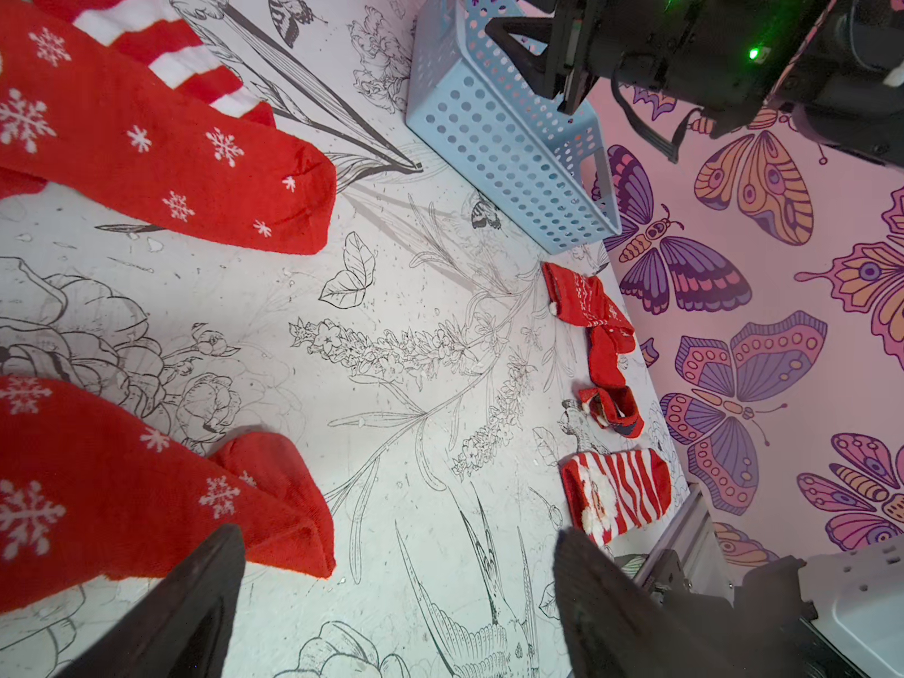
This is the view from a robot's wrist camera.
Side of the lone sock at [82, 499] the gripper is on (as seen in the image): right
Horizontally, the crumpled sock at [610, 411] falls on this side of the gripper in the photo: right
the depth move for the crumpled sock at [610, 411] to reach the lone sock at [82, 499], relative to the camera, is closer
